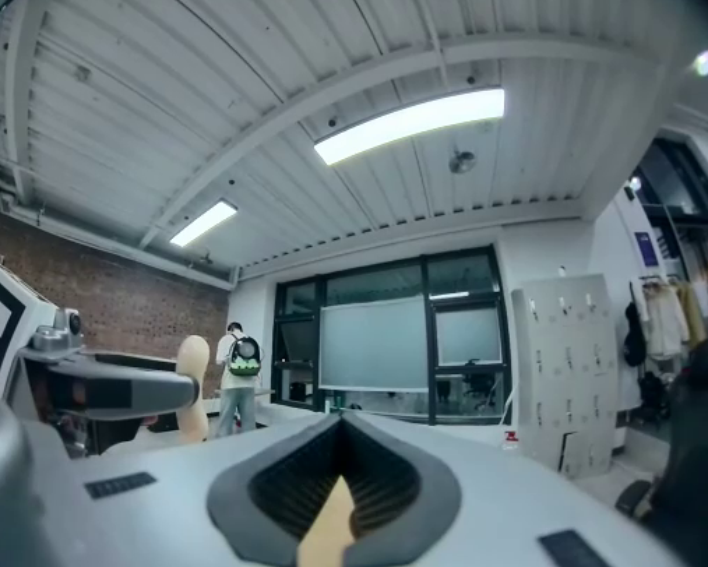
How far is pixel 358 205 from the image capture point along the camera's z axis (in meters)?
2.381

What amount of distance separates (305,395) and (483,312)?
9.354ft

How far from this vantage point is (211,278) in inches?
128.45

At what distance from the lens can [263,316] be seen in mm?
3333

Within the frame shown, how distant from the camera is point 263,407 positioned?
284.6 cm

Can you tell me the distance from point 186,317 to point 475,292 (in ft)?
14.679

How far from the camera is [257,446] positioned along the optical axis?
0.204ft

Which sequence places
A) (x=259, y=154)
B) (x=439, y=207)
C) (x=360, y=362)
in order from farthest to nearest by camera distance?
(x=360, y=362)
(x=439, y=207)
(x=259, y=154)

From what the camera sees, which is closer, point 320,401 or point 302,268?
point 320,401

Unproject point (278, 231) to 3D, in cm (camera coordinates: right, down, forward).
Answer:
(-102.4, -73.4, 277.6)

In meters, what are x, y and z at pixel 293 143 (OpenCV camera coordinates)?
(-0.476, -1.168, 1.560)

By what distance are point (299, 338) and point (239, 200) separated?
2245mm

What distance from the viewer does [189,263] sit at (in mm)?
3112

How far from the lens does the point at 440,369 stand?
2319 mm

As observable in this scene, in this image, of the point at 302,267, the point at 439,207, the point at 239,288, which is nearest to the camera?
the point at 439,207

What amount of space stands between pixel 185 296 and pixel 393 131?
12.612ft

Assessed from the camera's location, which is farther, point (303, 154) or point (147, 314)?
point (147, 314)

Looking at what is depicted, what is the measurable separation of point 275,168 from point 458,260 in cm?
241.3

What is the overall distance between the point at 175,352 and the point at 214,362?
0.779m

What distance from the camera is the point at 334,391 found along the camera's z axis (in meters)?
2.811

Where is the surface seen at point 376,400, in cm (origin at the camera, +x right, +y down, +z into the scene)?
(31.3, 154.9, 254.7)

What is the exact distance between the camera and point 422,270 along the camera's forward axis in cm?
279.2
